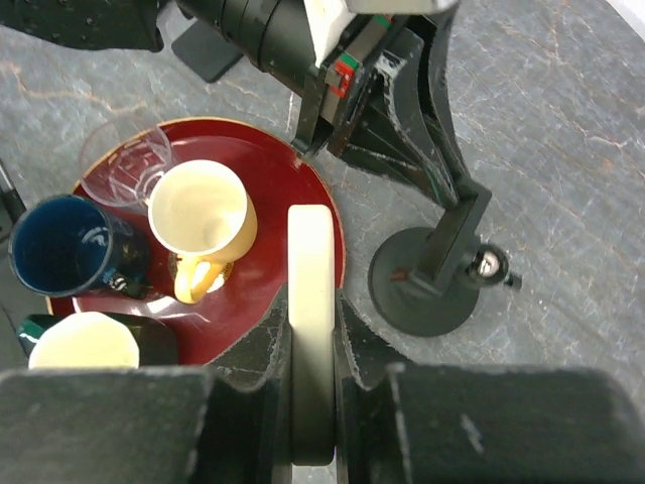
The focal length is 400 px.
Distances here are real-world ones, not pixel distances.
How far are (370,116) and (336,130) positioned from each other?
0.021 metres

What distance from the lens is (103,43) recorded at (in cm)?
19.9

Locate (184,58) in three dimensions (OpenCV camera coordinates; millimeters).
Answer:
(-160, -216, 460)

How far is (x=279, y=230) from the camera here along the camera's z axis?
418 mm

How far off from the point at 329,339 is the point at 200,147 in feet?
1.266

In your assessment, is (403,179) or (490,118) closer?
(403,179)

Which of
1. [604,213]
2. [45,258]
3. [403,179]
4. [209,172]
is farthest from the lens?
[604,213]

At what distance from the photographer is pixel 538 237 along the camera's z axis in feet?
1.367

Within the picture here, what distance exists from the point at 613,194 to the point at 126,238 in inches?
19.83

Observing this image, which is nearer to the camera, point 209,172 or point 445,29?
point 445,29

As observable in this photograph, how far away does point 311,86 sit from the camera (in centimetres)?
17.3

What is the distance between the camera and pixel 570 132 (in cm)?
43.8

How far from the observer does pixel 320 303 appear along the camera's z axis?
0.335 ft

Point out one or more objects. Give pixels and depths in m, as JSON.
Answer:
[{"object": "phone", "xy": [207, 50], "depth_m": 0.460}, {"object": "stand", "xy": [423, 287], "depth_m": 0.220}]

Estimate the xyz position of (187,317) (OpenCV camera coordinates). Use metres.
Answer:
(-0.136, 0.076, 0.402)

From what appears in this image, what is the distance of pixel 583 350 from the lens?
394 mm

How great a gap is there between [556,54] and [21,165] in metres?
0.631

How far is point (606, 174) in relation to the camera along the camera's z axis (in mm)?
428
